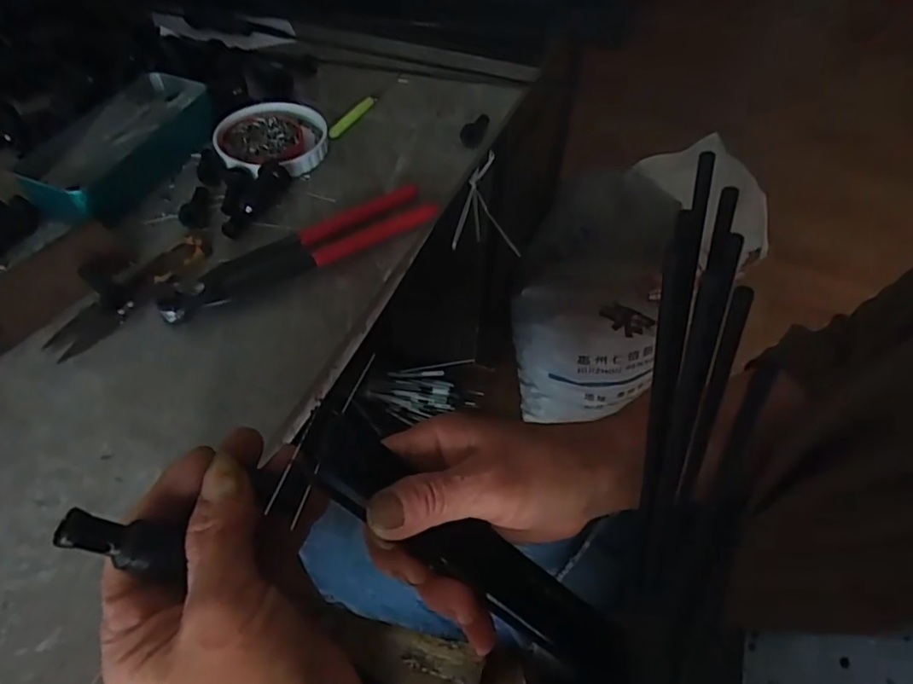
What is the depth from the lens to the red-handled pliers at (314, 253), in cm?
40.4
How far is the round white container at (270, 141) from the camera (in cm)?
49.5
